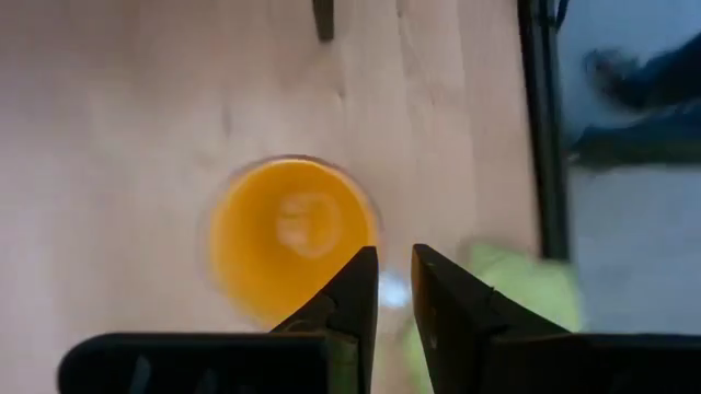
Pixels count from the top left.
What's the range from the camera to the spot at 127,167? 259 millimetres
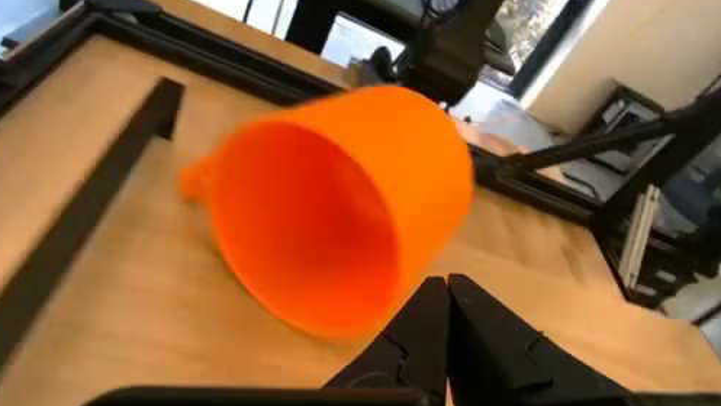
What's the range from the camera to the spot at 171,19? 579 millimetres
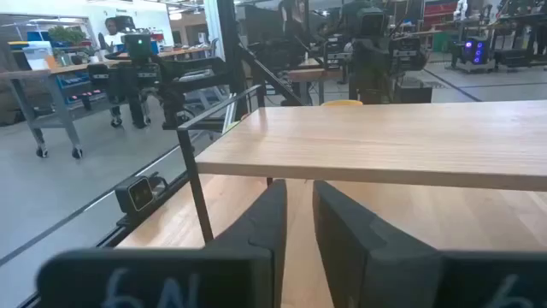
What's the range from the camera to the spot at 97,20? 3730 millimetres
